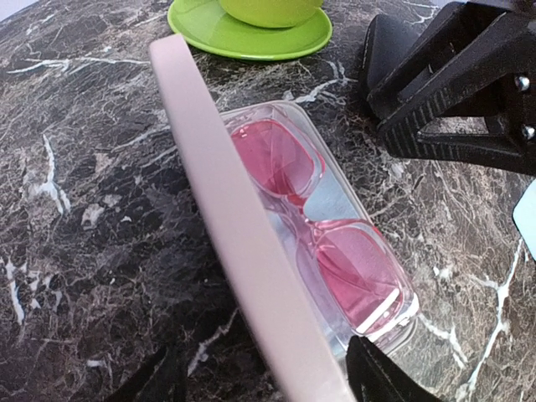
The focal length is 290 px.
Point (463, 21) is 4 inches above the table.
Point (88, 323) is 0 inches above the table.
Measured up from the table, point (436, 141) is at 3 inches.
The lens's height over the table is 6 inches.
